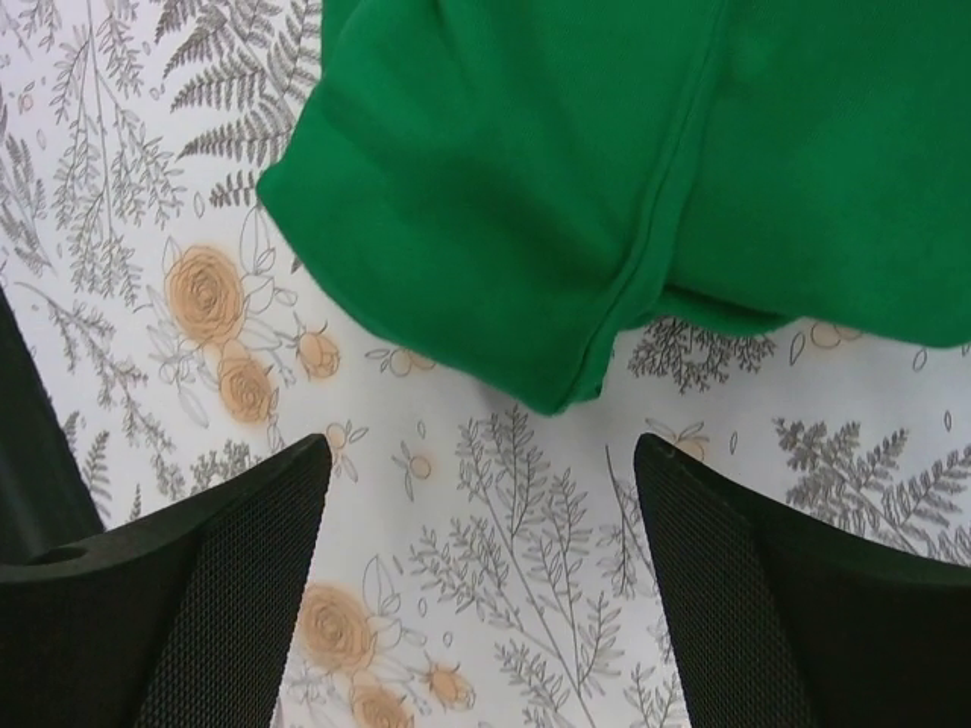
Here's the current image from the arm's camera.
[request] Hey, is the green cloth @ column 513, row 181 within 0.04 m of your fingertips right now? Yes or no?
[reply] no
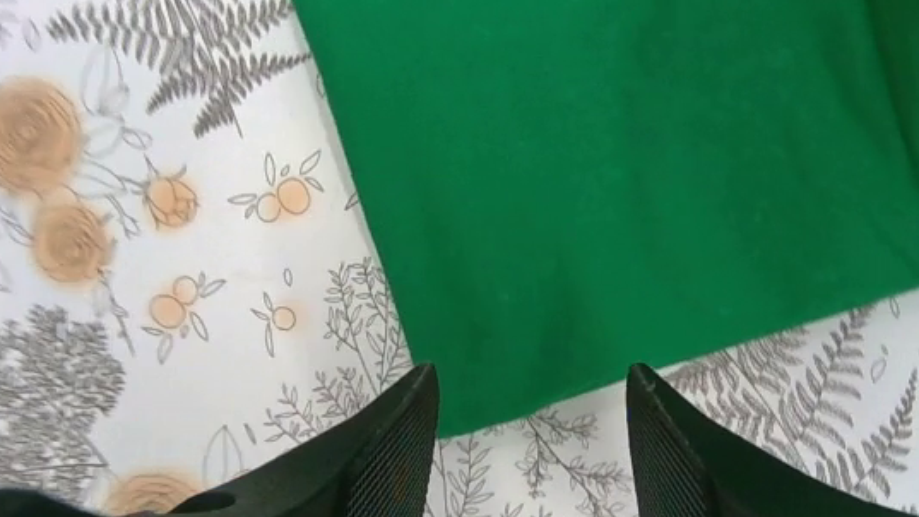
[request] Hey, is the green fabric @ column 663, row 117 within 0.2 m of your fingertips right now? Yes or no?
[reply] yes
